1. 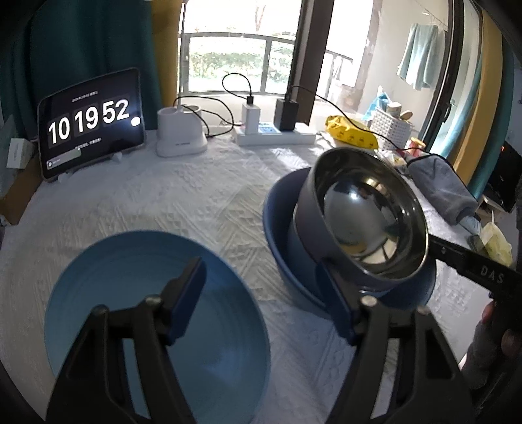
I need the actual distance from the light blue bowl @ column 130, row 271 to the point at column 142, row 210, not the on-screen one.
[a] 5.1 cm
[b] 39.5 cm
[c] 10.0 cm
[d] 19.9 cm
[c] 10.0 cm

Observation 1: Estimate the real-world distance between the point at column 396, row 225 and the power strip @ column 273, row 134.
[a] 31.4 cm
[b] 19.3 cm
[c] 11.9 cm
[a] 31.4 cm

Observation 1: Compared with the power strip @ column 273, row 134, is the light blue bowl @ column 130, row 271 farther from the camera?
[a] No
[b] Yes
[a] No

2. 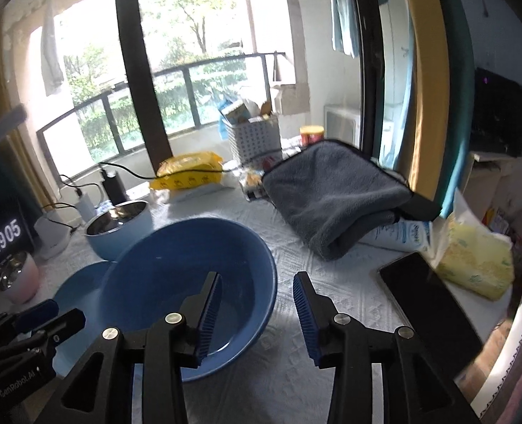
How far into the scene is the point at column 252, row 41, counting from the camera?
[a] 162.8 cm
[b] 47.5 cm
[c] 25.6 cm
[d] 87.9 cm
[a] 162.8 cm

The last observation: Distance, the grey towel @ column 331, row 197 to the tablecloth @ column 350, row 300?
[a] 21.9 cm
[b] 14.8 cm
[b] 14.8 cm

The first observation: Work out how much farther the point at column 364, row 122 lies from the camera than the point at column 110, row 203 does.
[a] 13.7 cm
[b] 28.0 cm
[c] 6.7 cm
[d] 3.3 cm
[b] 28.0 cm

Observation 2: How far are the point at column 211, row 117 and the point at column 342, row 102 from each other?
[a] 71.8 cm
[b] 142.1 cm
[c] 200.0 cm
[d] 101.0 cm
[b] 142.1 cm

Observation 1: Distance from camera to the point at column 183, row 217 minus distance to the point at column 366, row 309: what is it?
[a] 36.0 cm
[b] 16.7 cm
[b] 16.7 cm

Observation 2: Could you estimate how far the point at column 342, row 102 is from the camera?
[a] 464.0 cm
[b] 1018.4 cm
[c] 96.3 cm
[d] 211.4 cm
[d] 211.4 cm

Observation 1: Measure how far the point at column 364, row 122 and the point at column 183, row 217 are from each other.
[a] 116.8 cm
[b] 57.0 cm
[b] 57.0 cm

